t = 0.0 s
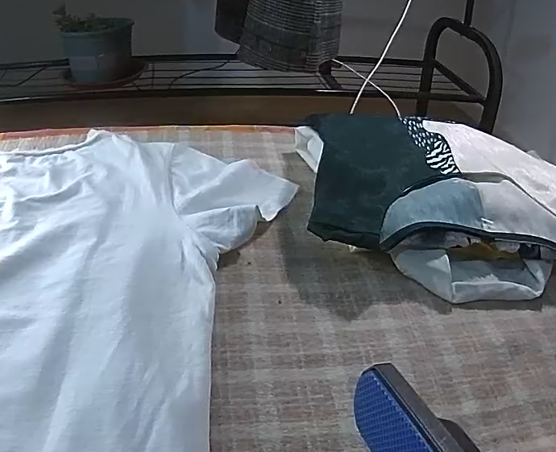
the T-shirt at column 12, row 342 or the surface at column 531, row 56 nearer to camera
the T-shirt at column 12, row 342
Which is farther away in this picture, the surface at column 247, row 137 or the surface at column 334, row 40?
the surface at column 334, row 40
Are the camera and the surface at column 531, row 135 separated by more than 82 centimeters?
yes
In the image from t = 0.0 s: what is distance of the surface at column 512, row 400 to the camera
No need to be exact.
31 centimeters
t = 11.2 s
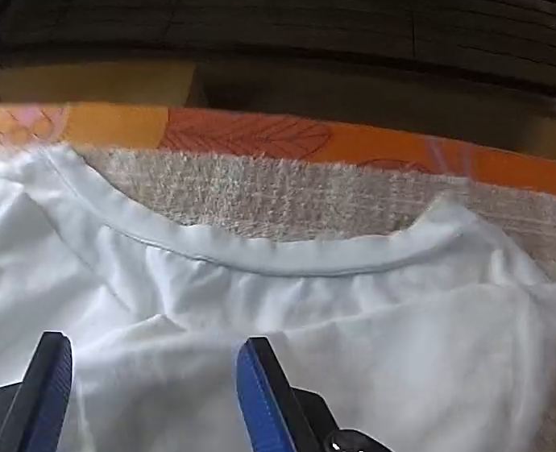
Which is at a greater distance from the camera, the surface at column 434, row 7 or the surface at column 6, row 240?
the surface at column 434, row 7
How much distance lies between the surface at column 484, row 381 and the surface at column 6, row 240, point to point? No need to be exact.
20 centimeters
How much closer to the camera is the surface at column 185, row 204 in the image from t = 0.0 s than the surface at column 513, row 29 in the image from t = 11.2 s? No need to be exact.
29 centimeters
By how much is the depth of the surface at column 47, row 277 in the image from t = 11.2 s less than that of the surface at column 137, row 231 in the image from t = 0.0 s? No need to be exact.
22 centimeters
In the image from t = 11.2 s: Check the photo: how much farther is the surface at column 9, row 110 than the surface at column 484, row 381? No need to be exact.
9 centimeters
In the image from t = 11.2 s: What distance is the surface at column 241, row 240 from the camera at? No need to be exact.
19 centimeters
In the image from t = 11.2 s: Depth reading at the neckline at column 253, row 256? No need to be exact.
18 centimeters
